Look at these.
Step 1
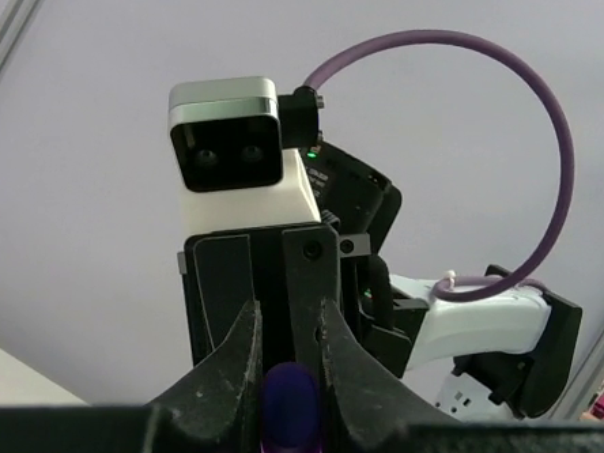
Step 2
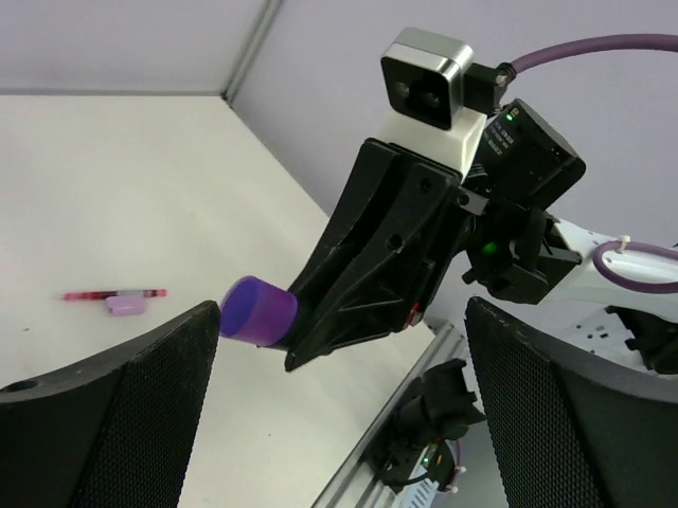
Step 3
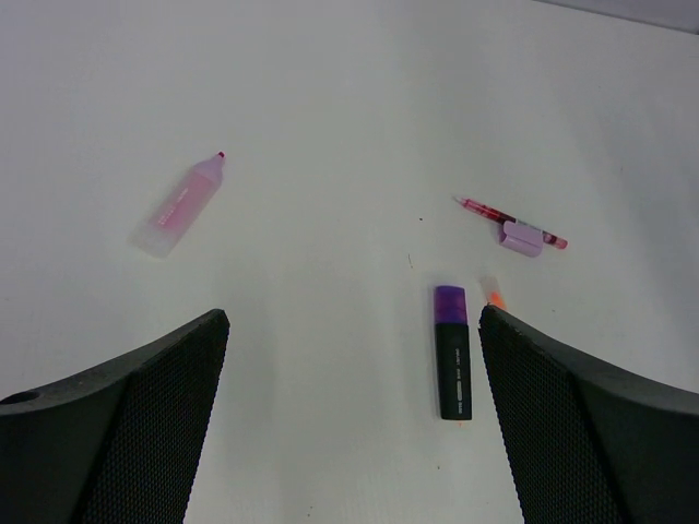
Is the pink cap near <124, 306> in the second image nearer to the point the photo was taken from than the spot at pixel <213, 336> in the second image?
no
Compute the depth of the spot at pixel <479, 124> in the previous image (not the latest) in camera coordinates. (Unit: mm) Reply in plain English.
Depth: 225 millimeters.
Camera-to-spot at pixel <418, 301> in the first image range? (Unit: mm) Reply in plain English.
Around 374 millimeters.
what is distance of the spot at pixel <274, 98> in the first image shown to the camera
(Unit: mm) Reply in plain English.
The camera is 201 millimeters from the spot at pixel <274, 98> in the first image shown.
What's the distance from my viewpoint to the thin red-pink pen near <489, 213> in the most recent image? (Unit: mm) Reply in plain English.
It's 408 millimeters away.
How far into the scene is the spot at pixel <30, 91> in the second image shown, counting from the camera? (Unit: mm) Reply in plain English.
626 millimeters or so.
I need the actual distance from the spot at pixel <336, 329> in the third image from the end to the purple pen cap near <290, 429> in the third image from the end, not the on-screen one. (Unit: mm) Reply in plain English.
Close to 24 millimeters.
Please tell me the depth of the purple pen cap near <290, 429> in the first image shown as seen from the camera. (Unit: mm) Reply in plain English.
Looks like 105 millimeters.
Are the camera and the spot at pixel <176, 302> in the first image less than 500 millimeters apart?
no
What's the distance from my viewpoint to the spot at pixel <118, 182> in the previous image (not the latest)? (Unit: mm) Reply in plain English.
Its depth is about 611 millimeters.
